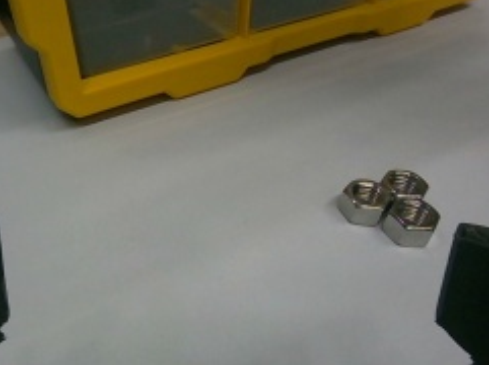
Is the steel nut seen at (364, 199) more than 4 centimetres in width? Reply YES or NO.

NO

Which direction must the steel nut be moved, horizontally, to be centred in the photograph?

left

